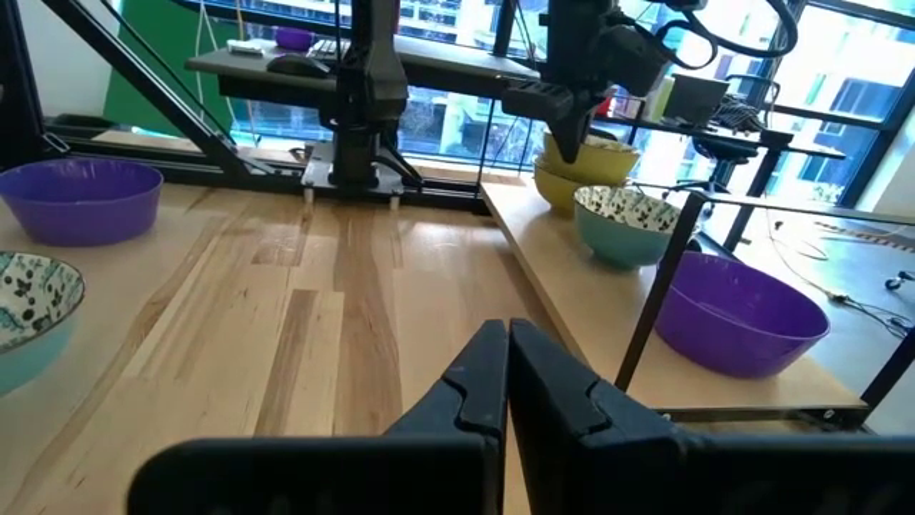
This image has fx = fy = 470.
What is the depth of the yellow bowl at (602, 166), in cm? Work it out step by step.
Actual span ≈ 10.2 cm
Edge pixels: (542, 157), (635, 163)
Span in pixels = √((635 - 542)² + (163 - 157)²) = 93 px
Depth = focal length · actual span / span in pixels = 470 · 10.2 / 93 = 51.5 cm
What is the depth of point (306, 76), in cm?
93.2
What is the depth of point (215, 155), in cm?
55.1
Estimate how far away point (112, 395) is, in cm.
27.7
